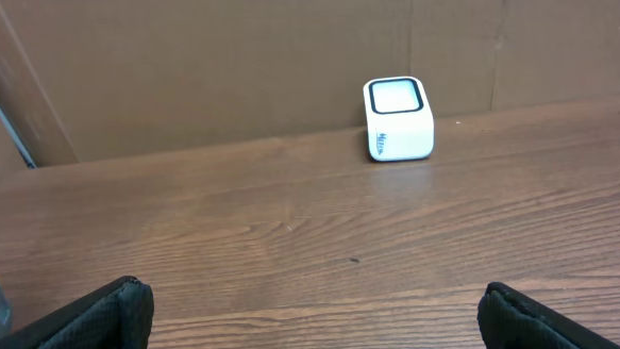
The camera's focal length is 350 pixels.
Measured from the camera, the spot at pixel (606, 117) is 53.7 centimeters away.
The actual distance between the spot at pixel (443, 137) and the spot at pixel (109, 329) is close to 53.9 centimeters.
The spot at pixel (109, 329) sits 8.1 centimeters from the camera.
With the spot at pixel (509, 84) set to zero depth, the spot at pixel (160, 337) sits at -30.6 centimeters.
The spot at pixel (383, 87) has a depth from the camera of 53.0 centimeters.
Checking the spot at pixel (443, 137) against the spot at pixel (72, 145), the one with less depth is the spot at pixel (443, 137).
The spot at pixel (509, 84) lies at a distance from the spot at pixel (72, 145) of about 83.6 centimeters.
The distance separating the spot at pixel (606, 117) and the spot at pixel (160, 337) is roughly 68.5 centimeters.
